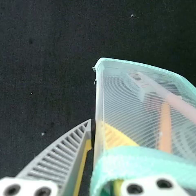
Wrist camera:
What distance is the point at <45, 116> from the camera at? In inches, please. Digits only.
8.2
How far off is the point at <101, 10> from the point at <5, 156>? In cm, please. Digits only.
19.2
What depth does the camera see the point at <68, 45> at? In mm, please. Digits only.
195
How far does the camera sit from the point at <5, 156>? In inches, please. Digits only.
8.5
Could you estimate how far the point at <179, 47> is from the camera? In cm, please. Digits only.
19.0
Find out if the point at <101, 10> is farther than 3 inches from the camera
Yes
